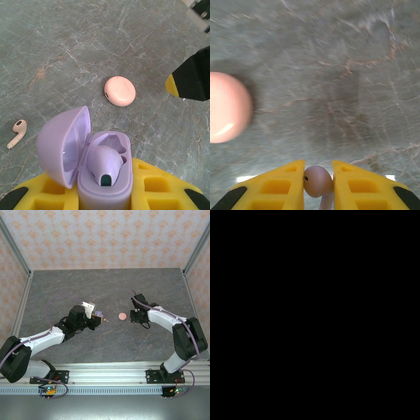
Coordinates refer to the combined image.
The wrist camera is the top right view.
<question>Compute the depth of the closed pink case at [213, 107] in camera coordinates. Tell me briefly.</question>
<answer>In camera coordinates, the closed pink case at [213, 107] has a depth of 11 centimetres.</answer>
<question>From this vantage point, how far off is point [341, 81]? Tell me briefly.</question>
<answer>The distance between the lens and point [341, 81] is 12 centimetres.</answer>
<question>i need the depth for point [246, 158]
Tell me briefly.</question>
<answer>Measured from the camera, point [246, 158] is 14 centimetres away.</answer>
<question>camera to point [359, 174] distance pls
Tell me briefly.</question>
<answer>The depth of point [359, 174] is 7 centimetres.</answer>
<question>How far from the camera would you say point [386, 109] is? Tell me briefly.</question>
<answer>The distance between the lens and point [386, 109] is 12 centimetres.</answer>
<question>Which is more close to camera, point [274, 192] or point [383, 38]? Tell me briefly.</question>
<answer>Of point [274, 192] and point [383, 38], the one in front from the camera's view is point [274, 192].</answer>
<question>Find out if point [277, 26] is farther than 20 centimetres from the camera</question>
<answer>No.</answer>
